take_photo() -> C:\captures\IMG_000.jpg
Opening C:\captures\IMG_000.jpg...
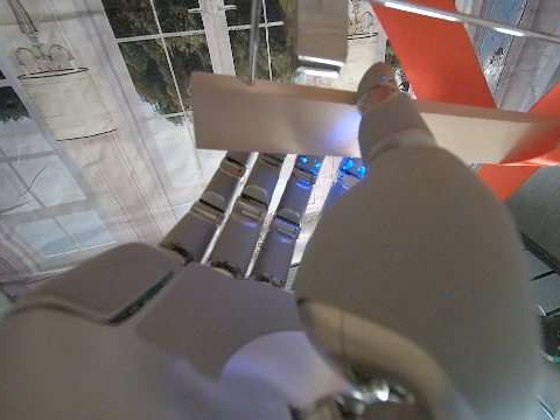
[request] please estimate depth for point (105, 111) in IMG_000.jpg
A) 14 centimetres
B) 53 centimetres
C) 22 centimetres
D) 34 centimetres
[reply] B
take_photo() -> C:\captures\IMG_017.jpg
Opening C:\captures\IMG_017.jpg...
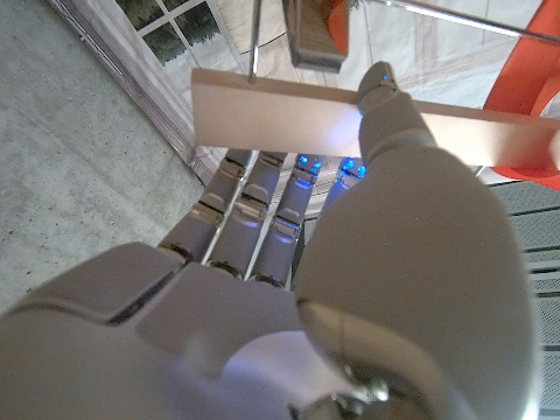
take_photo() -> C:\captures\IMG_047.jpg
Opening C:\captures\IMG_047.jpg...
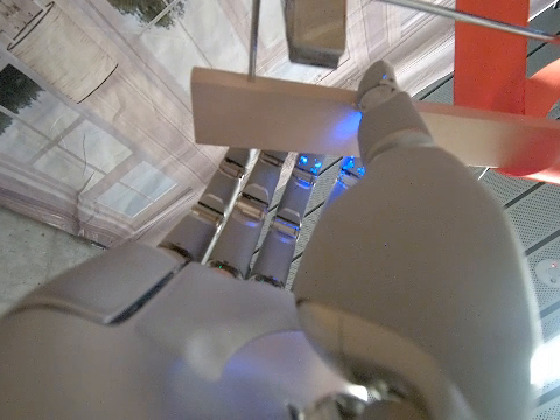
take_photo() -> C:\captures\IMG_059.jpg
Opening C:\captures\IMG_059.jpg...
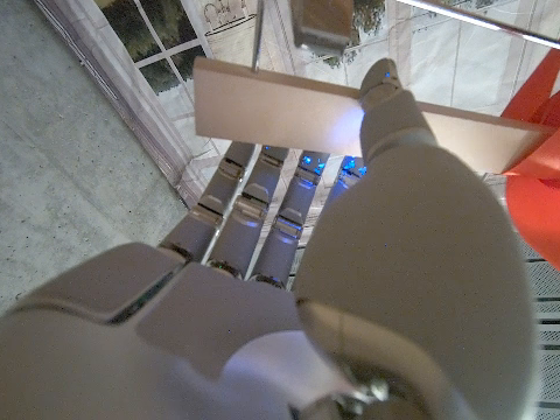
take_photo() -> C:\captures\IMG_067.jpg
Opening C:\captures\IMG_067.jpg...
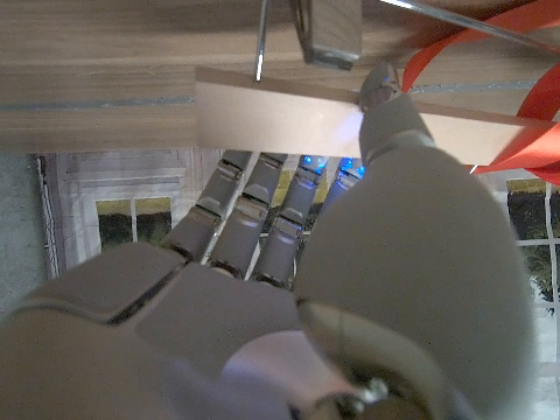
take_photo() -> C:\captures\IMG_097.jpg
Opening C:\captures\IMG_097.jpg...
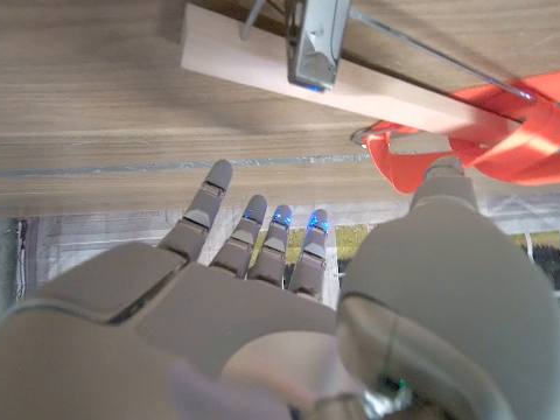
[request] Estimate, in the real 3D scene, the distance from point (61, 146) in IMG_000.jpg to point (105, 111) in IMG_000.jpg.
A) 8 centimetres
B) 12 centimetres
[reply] B
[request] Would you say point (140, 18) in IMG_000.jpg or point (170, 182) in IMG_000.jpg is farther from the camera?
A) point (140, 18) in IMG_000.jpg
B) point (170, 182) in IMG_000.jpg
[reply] B
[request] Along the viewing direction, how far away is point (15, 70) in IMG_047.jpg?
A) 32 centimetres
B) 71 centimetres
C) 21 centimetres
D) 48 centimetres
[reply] D
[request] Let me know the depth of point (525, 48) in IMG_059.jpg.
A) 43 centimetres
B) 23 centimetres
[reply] A
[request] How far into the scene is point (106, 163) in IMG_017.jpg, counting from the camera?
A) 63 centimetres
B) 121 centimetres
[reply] A
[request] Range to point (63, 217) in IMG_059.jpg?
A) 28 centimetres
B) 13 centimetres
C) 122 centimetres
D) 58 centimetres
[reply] D
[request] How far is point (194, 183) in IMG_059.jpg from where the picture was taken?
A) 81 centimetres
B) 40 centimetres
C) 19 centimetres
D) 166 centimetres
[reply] A
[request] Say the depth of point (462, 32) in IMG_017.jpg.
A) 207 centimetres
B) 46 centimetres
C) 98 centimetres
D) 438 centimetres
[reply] B
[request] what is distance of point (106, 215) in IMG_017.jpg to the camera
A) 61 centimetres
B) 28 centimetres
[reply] A
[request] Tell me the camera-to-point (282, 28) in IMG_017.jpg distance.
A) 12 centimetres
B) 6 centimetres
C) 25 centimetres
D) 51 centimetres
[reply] D
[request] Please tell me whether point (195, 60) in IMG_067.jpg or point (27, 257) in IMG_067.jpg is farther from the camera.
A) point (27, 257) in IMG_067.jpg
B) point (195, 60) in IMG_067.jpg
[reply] A
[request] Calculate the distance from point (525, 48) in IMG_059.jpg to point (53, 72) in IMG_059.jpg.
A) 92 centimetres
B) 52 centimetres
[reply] A
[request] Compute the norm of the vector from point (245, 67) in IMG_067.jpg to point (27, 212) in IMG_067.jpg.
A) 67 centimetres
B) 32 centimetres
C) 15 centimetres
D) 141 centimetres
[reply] A
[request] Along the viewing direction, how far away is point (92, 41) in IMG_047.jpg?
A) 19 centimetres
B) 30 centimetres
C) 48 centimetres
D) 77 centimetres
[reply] C
